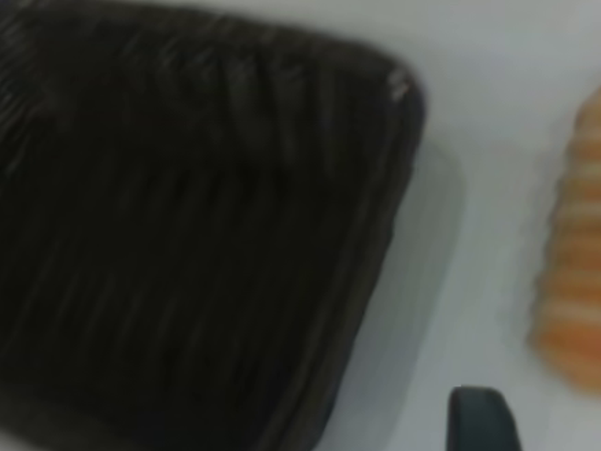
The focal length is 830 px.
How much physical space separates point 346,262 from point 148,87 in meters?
0.170

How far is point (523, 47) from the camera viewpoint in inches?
18.20

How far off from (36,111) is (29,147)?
2.3 cm

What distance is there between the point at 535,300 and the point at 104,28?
240 millimetres

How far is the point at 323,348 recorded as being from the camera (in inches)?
12.62

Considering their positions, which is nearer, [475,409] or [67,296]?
[475,409]

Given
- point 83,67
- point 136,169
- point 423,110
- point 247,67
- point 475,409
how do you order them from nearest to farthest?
1. point 475,409
2. point 423,110
3. point 247,67
4. point 83,67
5. point 136,169

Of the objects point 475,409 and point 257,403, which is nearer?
point 475,409

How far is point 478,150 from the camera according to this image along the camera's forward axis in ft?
1.463

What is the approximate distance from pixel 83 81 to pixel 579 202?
0.878ft

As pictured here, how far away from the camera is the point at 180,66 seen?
410mm

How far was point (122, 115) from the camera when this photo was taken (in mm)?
478

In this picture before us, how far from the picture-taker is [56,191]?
1.658 feet

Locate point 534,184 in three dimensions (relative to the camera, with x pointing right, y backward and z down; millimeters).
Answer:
(120, -428, -21)

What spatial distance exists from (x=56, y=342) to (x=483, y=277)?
0.768ft

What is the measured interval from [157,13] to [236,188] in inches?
4.52

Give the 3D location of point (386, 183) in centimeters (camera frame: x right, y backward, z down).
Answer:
(3.5, -34.0, -1.7)

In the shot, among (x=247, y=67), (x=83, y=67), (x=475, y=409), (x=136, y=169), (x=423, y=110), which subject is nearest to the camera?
(x=475, y=409)

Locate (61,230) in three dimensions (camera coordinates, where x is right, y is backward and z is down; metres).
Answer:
(-0.140, -0.495, 0.003)

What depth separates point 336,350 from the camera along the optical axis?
326 mm

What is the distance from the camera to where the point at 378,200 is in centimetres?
33.7

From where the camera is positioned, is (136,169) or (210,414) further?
(136,169)

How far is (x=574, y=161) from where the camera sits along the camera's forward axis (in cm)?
39.2
